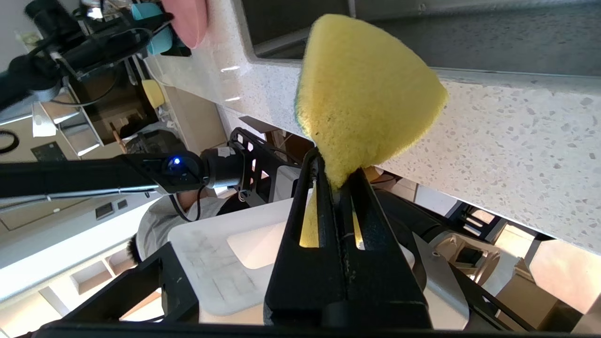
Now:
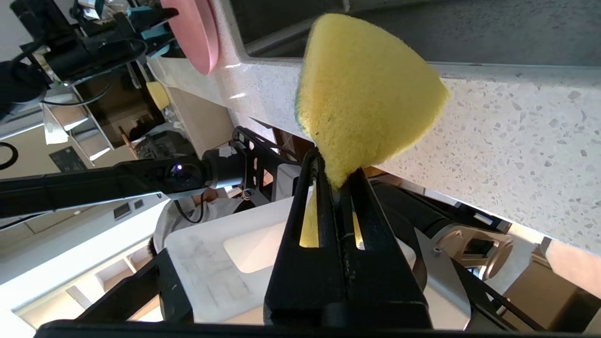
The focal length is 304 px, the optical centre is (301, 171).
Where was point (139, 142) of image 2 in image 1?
[130, 140]
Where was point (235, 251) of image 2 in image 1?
[238, 248]
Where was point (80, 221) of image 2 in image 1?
[59, 220]
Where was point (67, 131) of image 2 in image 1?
[56, 124]
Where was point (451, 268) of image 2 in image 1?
[449, 272]
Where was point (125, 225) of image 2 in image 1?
[107, 225]
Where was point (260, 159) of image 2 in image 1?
[259, 160]
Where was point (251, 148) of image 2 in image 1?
[250, 149]
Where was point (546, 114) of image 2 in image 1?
[559, 119]
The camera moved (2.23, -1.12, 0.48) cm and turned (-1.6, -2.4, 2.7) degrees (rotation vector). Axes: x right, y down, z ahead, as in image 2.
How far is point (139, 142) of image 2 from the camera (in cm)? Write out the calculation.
Match in image 1: (130, 140)
Lens distortion: small
With the camera's turn undone = (130, 140) rotated by (1.6, 2.4, -2.7) degrees = (145, 140)
Disparity in x = 145 − 139 = 6 px, too small to triangulate
Estimated depth ≈ 141.3 cm
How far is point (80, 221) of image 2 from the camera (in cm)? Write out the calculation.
Match in image 1: (59, 220)
Lens distortion: small
With the camera's turn undone = (59, 220) rotated by (1.6, 2.4, -2.7) degrees = (82, 221)
Disparity in x = 82 − 80 = 2 px, too small to triangulate
Estimated depth ≈ 346.9 cm
